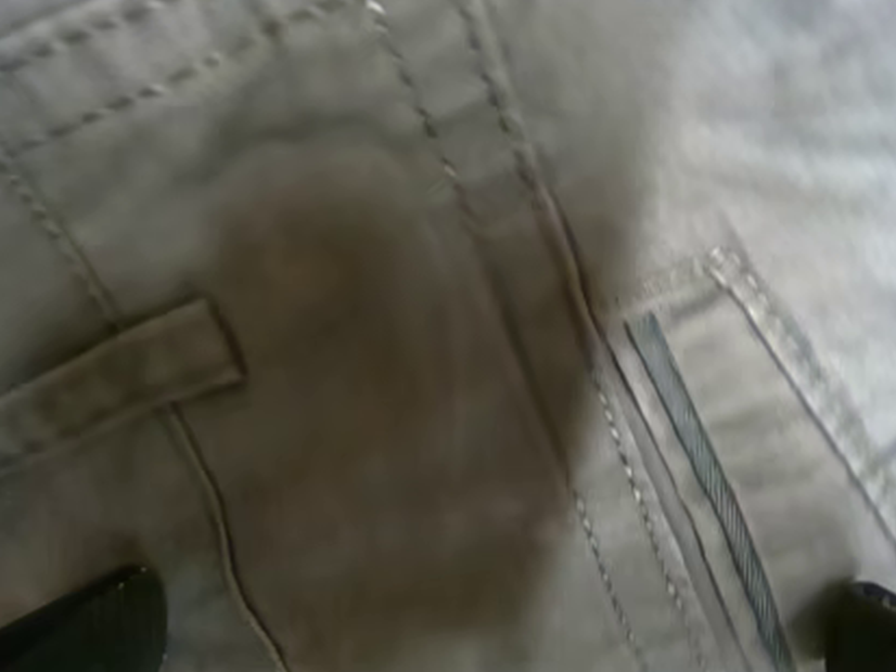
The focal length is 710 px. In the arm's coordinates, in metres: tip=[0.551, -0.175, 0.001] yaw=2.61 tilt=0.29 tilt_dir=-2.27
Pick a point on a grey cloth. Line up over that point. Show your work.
Grey cloth: at (649, 278)
Going straight down, the gripper lands at: (491, 589)
Offset right in the image ≈ 0.021 m
Offset up in the image ≈ 0.045 m
Image right, in the arm's axes = (cos(yaw), sin(yaw)) = (cos(2.61), sin(2.61)) = (-0.862, 0.507)
Image up, in the arm's axes = (-sin(yaw), cos(yaw)) = (-0.507, -0.862)
Move = offset right × image right + offset up × image up = 0.021 × (-0.862, 0.507) + 0.045 × (-0.507, -0.862) = (-0.041, -0.028) m
Goal = tip + move = (0.551, -0.175) + (-0.041, -0.028) = (0.510, -0.203) m
Length of the move = √((-0.041)² + (-0.028)²) = 0.050 m
Lined up before moving (within 0.02 m)? 0.050 ≥ 0.02, so no
